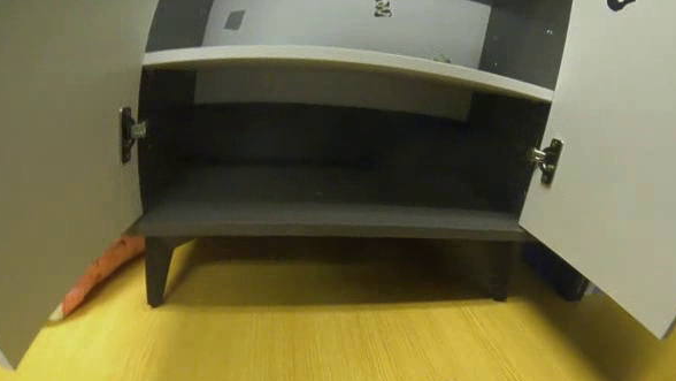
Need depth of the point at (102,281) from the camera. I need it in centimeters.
43.1 cm

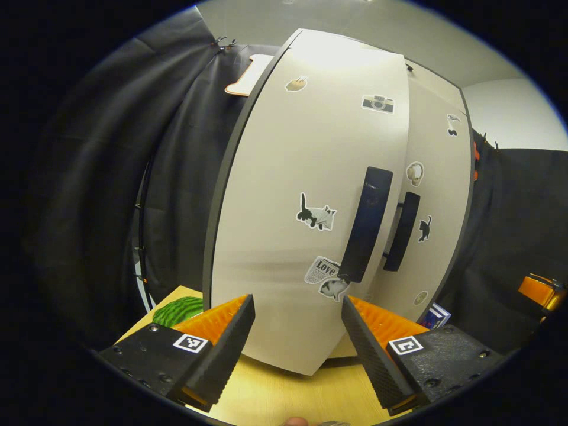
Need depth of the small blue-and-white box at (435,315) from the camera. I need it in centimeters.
25.8 cm

